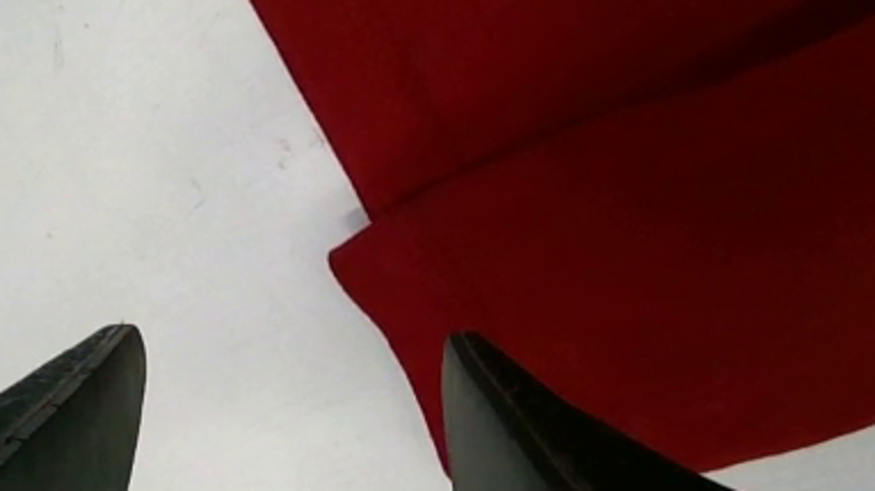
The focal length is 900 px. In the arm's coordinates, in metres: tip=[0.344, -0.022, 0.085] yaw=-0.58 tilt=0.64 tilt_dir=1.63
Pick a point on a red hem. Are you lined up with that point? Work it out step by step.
Red hem: pixel (519, 300)
Where the gripper would land if it went straight down: (413, 225)
Gap right in the picture: about 0.025 m
Gap up in the picture: about -0.013 m
Picture right, in the arm's axes = (cos(yaw), sin(yaw)) = (cos(-0.58), sin(-0.58)) = (0.836, -0.548)
Picture up, in the arm's axes = (-sin(yaw), cos(yaw)) = (0.548, 0.836)
Move = gap right * picture right + gap up * picture up = 0.025 * (0.836, -0.548) + (-0.013) * (0.548, 0.836) = (0.014, -0.025) m
New position = tip + move = (0.344, -0.022) + (0.014, -0.025) = (0.358, -0.047) m
Distance to move = sqrt(0.014^2 + (-0.025)^2) = 0.029 m
Lined up (within 0.02 m)? 0.029 >= 0.02, so no
